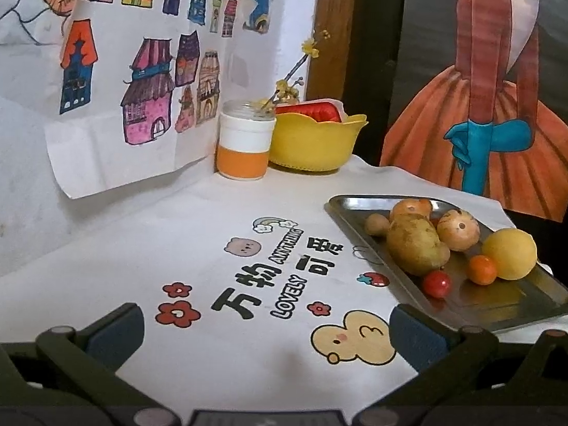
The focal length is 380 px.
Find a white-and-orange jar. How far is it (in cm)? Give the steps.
Position in the image: (244, 146)
Edge pixels: (241, 180), (249, 101)
Apparent size = √((249 - 241)² + (180 - 101)²) = 79 px
Real size ≈ 12.6 cm
Distance = focal length · real size / apparent size = 380 · 12.6 / 79 = 60.6 cm
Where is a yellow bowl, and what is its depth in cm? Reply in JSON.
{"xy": [315, 142], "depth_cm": 60.4}
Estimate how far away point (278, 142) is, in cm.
62.4
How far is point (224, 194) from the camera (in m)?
0.51
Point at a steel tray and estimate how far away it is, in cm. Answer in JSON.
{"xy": [537, 306], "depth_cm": 30.7}
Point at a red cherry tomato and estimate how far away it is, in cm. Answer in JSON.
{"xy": [436, 284], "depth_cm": 31.2}
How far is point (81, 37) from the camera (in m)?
0.28
